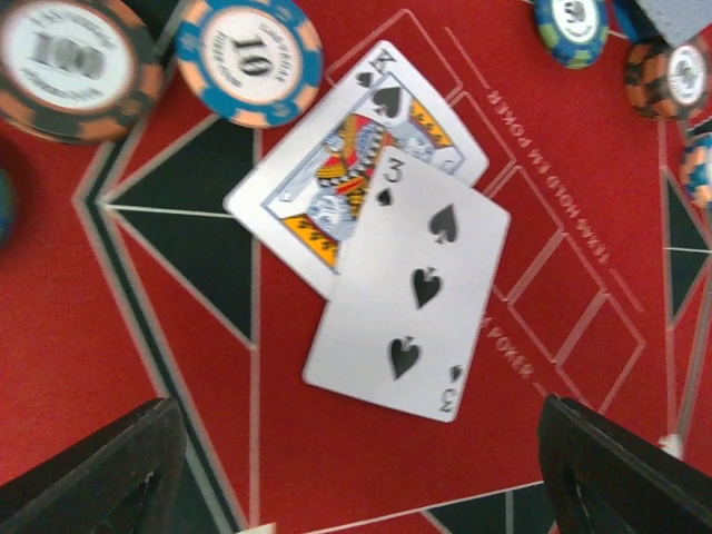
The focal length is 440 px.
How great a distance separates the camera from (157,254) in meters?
0.124

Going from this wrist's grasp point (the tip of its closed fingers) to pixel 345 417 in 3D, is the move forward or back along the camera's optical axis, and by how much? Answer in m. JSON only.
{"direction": "forward", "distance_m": 0.049}

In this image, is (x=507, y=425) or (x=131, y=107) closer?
(x=131, y=107)

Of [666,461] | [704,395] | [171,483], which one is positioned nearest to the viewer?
[666,461]

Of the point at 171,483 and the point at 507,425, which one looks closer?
the point at 171,483

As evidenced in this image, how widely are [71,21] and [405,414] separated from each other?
15.0 cm

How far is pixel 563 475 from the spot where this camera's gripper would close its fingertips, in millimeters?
42

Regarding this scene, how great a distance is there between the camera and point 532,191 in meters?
0.181

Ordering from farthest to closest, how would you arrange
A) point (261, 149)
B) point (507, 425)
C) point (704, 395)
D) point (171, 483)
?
point (704, 395) → point (507, 425) → point (261, 149) → point (171, 483)

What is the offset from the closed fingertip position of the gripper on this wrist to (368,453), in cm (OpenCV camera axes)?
(0.4, 2.9, 5.2)

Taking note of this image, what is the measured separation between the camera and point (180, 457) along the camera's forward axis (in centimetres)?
9.5

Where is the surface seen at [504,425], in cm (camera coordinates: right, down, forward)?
(6.0, 6.3, 17.1)

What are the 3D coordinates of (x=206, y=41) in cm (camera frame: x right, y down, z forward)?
(-4.0, -6.2, 11.8)

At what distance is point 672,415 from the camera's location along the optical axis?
0.213 m

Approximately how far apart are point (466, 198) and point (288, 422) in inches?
4.02

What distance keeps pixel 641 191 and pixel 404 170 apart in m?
0.134

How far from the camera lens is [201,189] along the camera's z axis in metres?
0.129

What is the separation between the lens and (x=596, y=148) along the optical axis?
0.198m

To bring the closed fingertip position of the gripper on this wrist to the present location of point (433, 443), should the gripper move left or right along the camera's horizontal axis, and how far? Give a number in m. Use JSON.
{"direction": "right", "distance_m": 0.027}

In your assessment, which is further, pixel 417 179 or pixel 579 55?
pixel 579 55

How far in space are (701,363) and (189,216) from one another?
0.258 meters

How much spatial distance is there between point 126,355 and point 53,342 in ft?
0.058

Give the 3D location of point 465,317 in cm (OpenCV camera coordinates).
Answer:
(4.2, 1.9, 16.3)

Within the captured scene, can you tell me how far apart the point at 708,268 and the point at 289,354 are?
231mm

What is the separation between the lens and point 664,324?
0.213 meters

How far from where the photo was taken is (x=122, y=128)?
109 mm

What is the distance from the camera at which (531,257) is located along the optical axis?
0.180 meters
